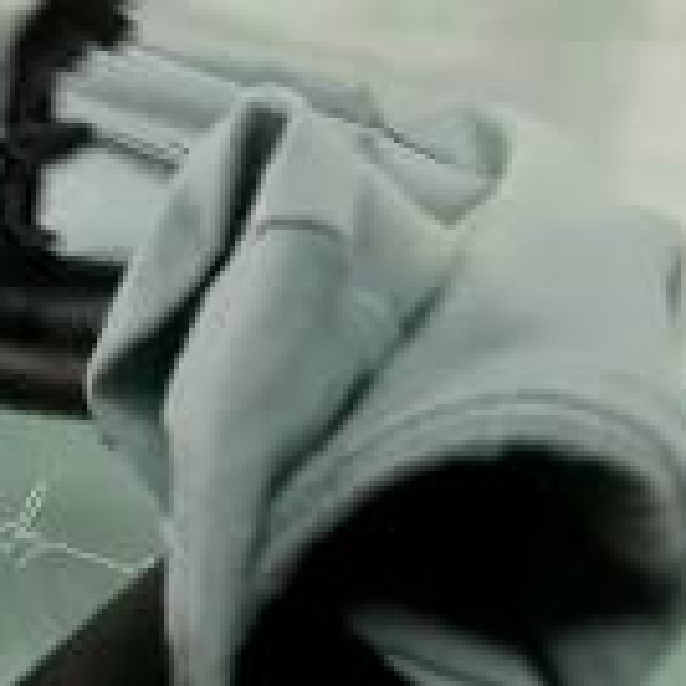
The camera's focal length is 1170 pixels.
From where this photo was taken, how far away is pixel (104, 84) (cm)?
The distance from the camera to pixel (104, 84) is 54.9 cm.
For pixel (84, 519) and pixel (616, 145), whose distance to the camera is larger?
When pixel (84, 519) and pixel (616, 145) are compared by camera distance, the farther is pixel (84, 519).
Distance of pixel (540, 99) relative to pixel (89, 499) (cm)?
Pixel (540, 99) lies at a distance from pixel (89, 499) of about 26.9 cm.
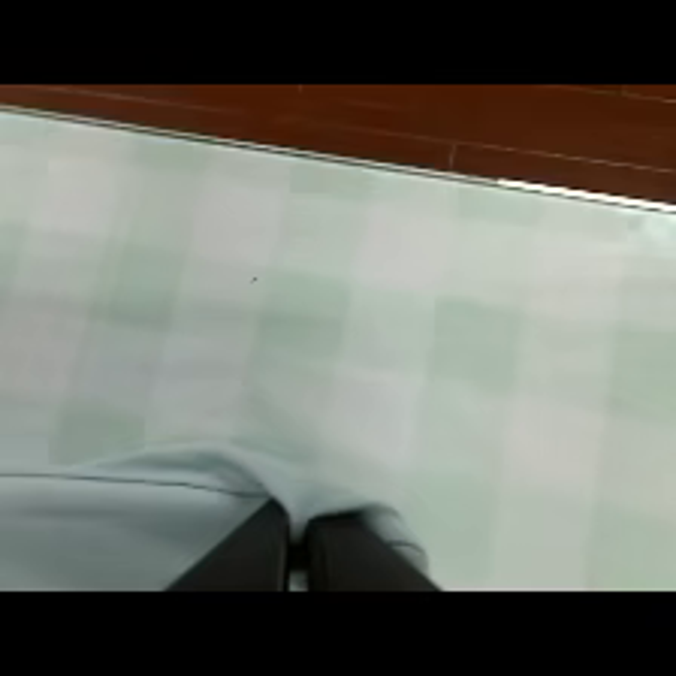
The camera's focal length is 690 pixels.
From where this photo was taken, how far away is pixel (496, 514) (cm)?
The distance from the camera to pixel (496, 514) is 29.1 cm.
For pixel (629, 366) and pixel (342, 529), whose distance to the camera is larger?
When pixel (629, 366) and pixel (342, 529) are compared by camera distance, the farther is pixel (629, 366).
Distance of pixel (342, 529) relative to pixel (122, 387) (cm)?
Pixel (342, 529) lies at a distance from pixel (122, 387) of about 17.8 cm.
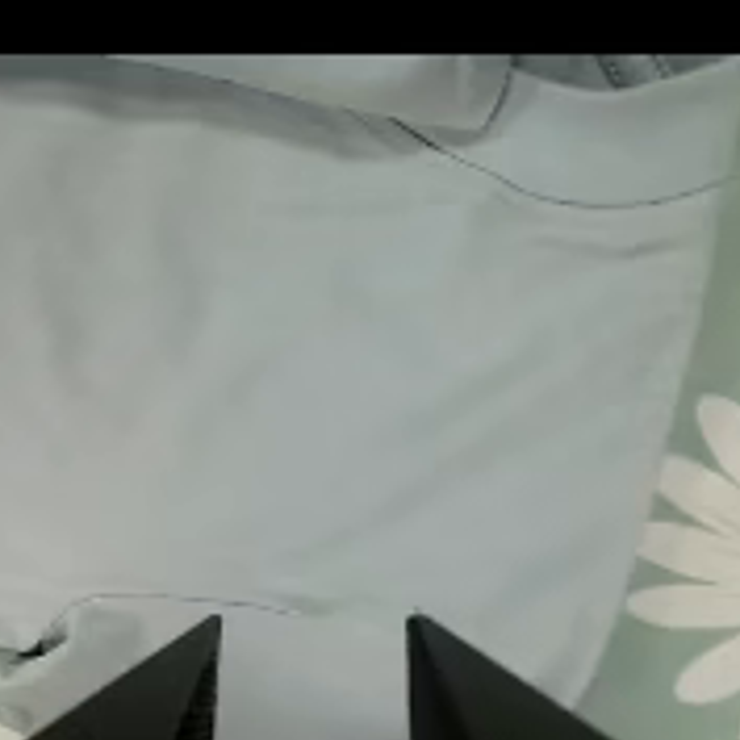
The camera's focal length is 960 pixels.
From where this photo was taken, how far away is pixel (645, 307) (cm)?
The distance from the camera to pixel (645, 307) is 23.5 cm.
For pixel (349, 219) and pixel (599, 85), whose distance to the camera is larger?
When pixel (349, 219) and pixel (599, 85) are compared by camera distance, the farther is pixel (349, 219).
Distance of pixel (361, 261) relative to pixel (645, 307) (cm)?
Pixel (361, 261) lies at a distance from pixel (645, 307) of about 7.5 cm.
